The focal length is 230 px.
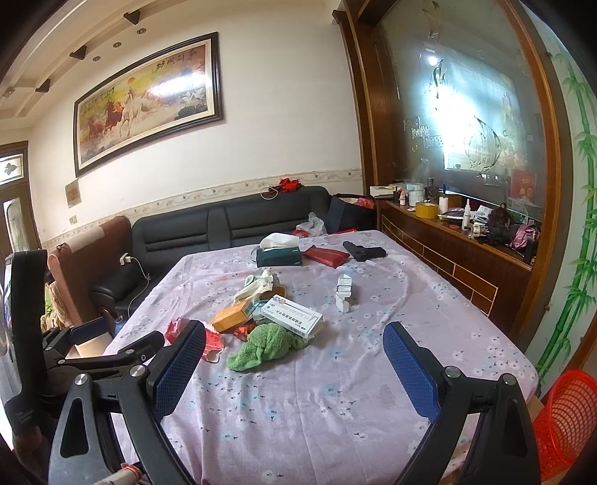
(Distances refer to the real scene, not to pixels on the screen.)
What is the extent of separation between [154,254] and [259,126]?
4.594 feet

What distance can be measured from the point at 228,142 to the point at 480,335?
6.619 feet

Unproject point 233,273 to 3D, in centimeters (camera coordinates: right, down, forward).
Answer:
(-19.5, 4.9, 71.4)

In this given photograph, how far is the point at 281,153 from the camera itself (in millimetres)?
1781

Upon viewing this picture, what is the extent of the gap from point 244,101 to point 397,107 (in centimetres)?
122.8

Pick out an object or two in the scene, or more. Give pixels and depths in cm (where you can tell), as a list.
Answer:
- basket [567, 422]
- sofa [224, 228]: 171.6 cm

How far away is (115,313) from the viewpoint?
50.88 inches

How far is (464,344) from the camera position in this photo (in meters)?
0.324

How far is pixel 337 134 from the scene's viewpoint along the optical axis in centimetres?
173.7

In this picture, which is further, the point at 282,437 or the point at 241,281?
the point at 241,281

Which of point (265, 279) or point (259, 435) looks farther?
point (265, 279)

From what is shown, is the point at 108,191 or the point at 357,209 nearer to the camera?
the point at 357,209

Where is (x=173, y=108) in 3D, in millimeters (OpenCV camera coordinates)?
(-1083, -1346, 1516)

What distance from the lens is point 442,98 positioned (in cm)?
67.7

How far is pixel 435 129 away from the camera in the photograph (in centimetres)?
81.8

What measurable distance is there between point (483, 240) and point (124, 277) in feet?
7.109

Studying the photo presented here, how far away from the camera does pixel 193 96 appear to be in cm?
149.9

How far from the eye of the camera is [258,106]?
1608 mm
